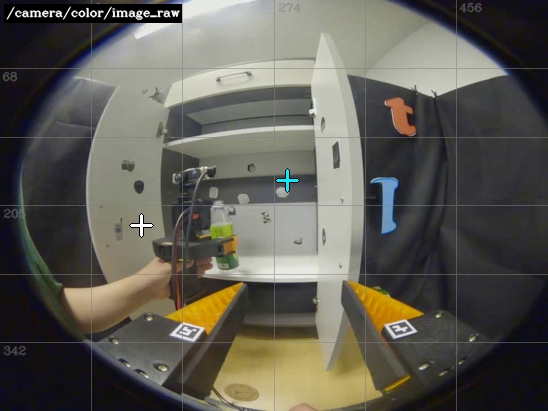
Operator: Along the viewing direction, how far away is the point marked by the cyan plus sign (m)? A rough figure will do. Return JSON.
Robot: {"result_m": 0.75}
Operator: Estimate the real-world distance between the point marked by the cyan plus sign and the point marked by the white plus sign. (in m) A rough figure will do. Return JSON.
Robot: {"result_m": 0.57}
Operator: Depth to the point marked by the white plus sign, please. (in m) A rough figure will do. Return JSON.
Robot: {"result_m": 0.40}
